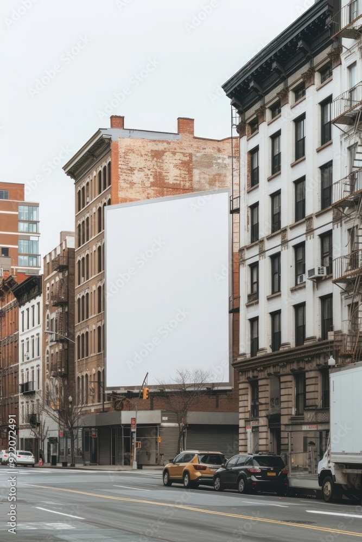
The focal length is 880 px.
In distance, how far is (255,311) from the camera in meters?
49.7

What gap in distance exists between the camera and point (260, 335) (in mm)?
48312

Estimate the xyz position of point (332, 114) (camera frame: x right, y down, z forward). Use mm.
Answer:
(7202, -7473, 42000)

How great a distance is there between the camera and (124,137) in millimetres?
73875

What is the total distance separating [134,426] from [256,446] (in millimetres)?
12401

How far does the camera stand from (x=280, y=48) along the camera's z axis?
4553cm

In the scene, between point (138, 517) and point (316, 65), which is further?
point (316, 65)

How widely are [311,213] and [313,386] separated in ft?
27.9

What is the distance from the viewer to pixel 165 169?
74.8m

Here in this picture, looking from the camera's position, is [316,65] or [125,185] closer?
[316,65]

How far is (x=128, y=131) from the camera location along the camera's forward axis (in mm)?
74062

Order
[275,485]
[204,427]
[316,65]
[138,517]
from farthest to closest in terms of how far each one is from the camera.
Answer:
1. [204,427]
2. [316,65]
3. [275,485]
4. [138,517]

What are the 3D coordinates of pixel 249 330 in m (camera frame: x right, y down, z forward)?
(3.93, 3.39, 50.34)

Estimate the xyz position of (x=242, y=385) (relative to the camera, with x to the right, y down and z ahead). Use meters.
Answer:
(3.51, 6.49, 50.12)

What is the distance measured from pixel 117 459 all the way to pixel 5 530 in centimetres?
5492

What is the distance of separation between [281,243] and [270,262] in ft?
6.95

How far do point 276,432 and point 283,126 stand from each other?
16.2m

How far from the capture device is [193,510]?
21.7 m

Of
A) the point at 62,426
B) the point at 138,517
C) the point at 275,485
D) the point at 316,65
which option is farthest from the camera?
the point at 62,426

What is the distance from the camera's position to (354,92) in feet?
131

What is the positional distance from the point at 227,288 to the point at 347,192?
26.6 metres

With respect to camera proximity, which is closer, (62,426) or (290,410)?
(290,410)

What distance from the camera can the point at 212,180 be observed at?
75.5 m
